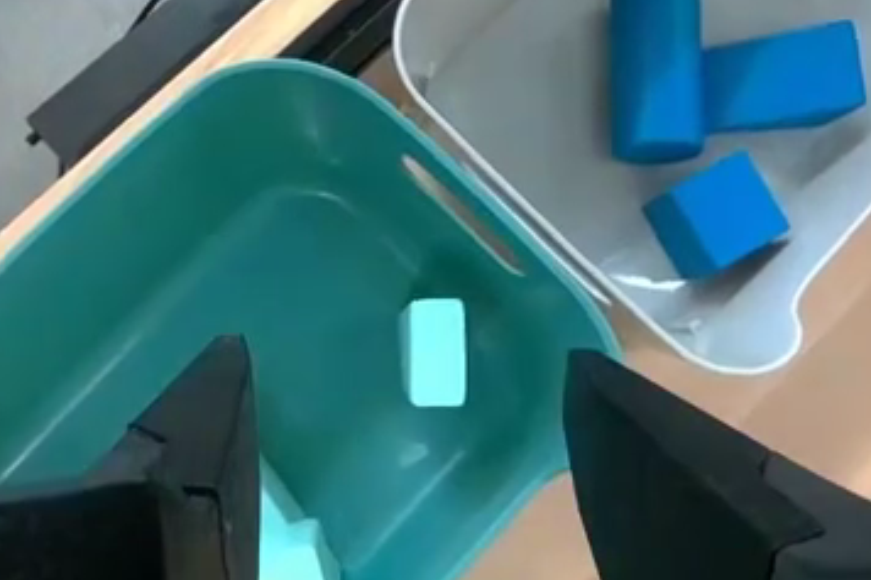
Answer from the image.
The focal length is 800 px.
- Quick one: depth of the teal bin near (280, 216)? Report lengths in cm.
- 28.0 cm from the camera.
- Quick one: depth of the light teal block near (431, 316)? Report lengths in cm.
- 21.9 cm from the camera.
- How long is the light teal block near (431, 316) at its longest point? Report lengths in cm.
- Roughly 2.9 cm.
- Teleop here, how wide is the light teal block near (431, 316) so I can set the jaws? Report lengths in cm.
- roughly 1.7 cm
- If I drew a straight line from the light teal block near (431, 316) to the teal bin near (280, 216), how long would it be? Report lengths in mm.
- Best guess: 85 mm.
